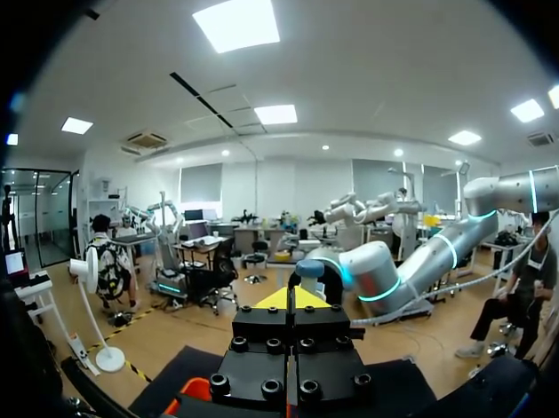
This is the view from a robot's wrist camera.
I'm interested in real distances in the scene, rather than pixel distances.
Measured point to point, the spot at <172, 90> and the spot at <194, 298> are 2.62 meters apart.
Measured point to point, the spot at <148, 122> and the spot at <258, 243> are 2.80 meters apart.
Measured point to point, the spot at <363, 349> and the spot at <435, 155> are 4.59 meters apart.
